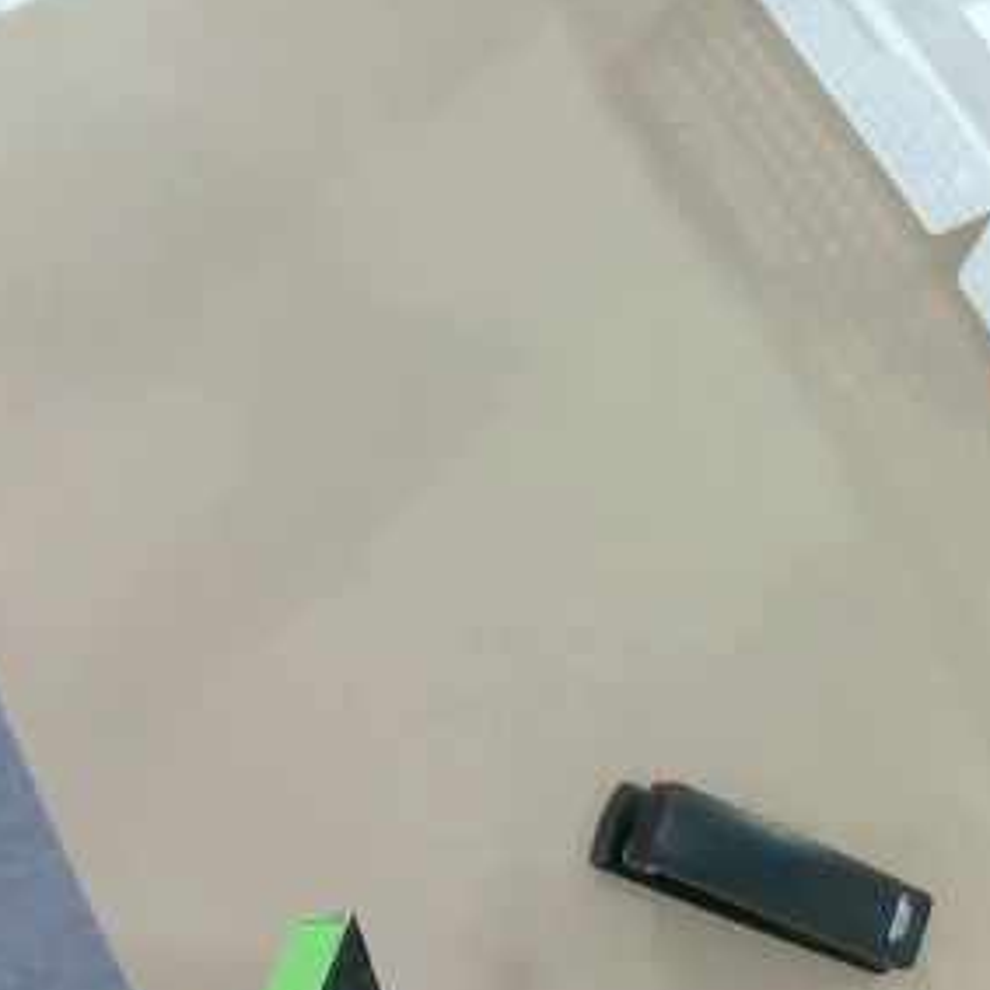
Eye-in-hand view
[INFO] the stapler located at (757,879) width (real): 3.6 cm
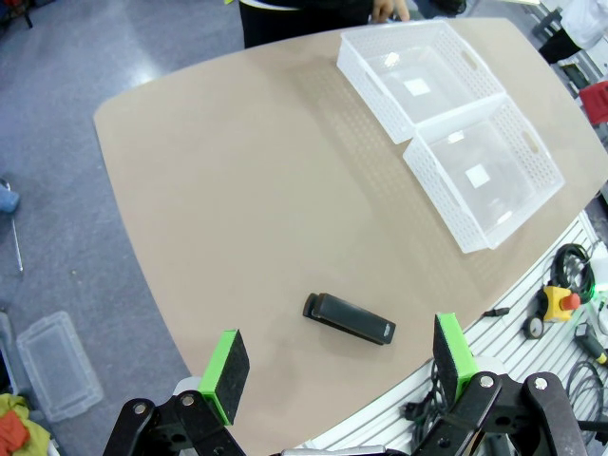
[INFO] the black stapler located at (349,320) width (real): 3.6 cm
